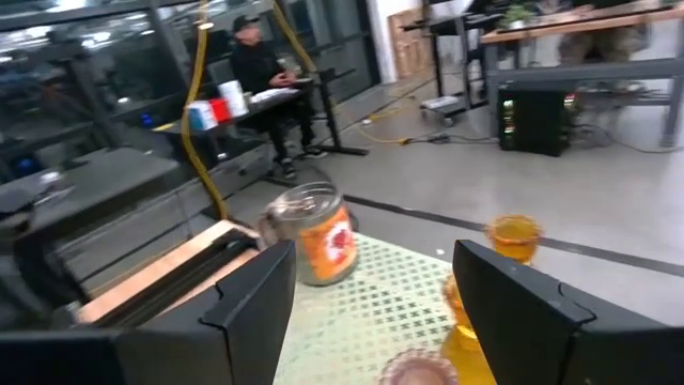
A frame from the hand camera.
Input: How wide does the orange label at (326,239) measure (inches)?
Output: about 2.2 inches
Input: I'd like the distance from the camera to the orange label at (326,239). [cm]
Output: about 35.2 centimetres
